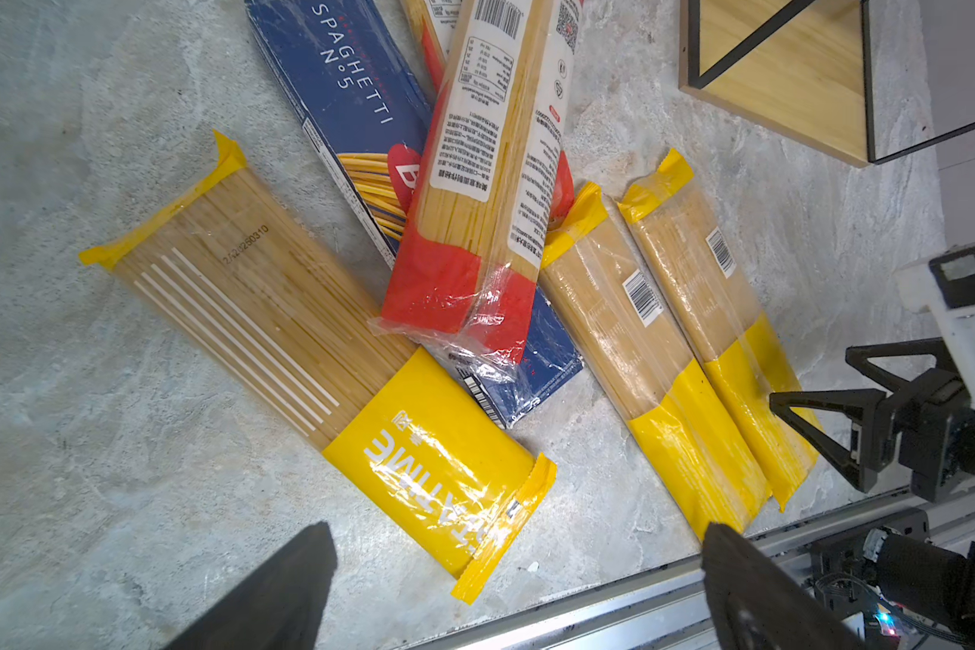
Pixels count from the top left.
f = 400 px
Does reaching the blue box seen at (342,76) mean moving the hand left or right? left
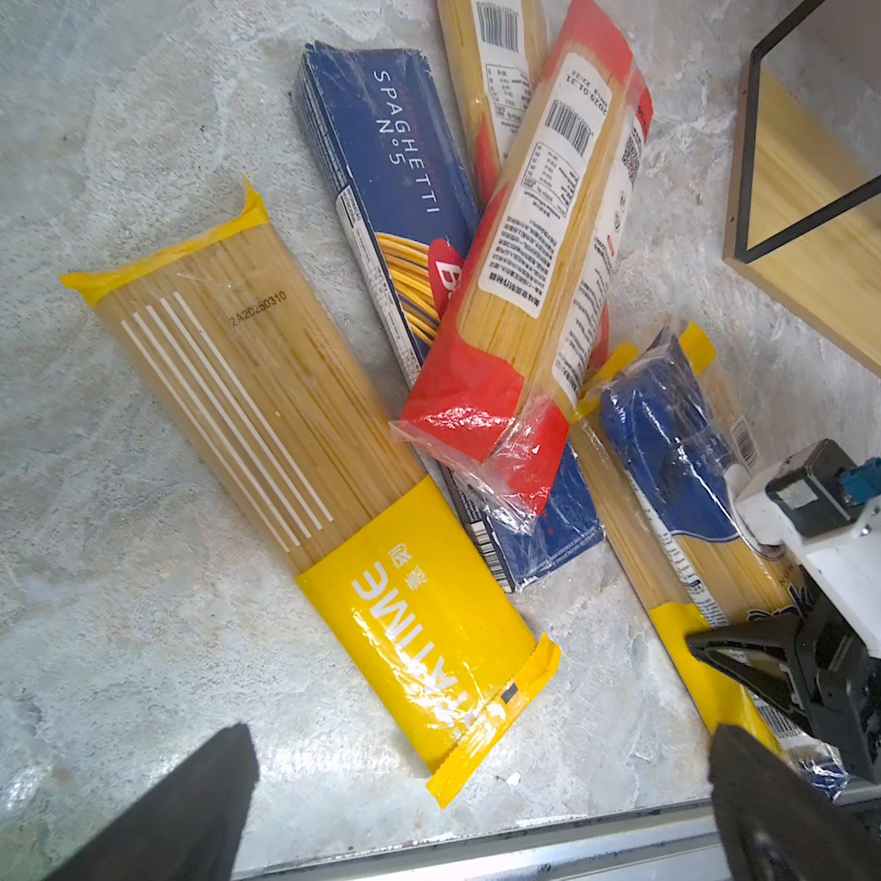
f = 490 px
Does reaching the blue-topped pack seen at (669,450) mean moving the hand left or right? right
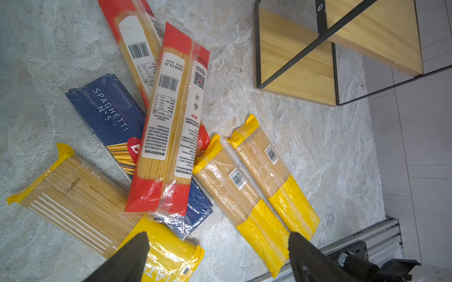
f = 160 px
Does reaching the pasta packages seen at (171,122) mean moving the hand left or right? left
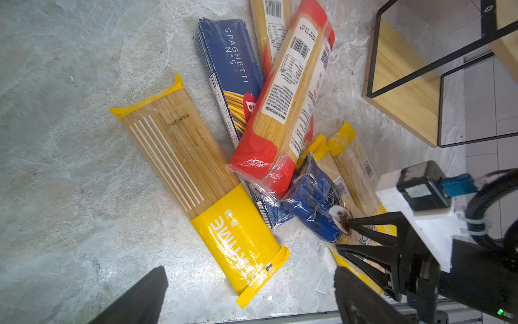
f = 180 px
Does reaching the yellow pack seen at (196,168) mean moving the hand left or right? left
